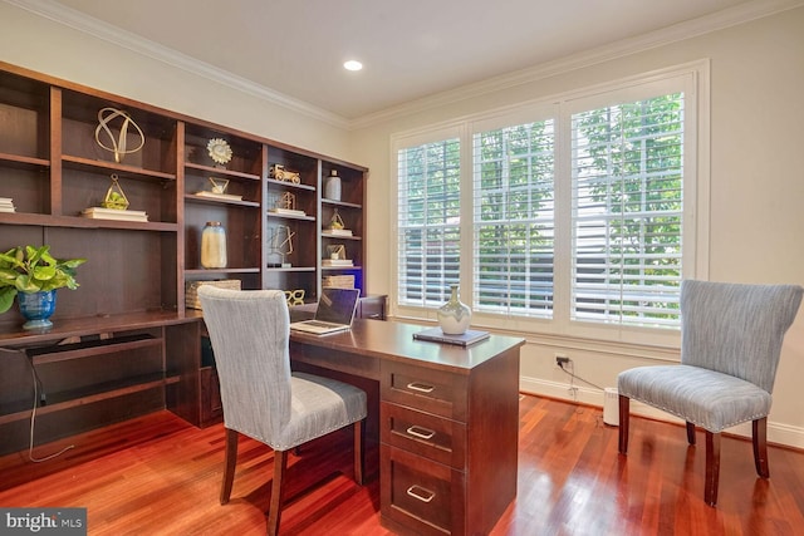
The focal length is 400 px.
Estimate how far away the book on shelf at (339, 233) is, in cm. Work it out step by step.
Opposite edges: (322, 231), (352, 232)
True size ≈ 31.4 cm
Size in the image = √((352 − 322)² + (232 − 231)²) = 30 px
Depth = focal length × true size / size in the image = 400 × 31.4 / 30 = 418.7 cm
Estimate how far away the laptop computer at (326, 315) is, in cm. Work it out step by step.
Opposite edges: (291, 322), (353, 322)
True size ≈ 34.5 cm
Size in the image = 353 − 291 = 62 px
Depth = focal length × true size / size in the image = 400 × 34.5 / 62 = 222.6 cm
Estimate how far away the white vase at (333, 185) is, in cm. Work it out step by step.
Opposite edges: (332, 169), (332, 200)
True size ≈ 31.7 cm
Size in the image = 200 − 169 = 31 px
Depth = focal length × true size / size in the image = 400 × 31.7 / 31 = 409.0 cm
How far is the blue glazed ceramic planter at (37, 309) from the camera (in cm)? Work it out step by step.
Opposite edges: (16, 299), (56, 299)
True size ≈ 21.8 cm
Size in the image = 56 − 16 = 40 px
Depth = focal length × true size / size in the image = 400 × 21.8 / 40 = 218.0 cm
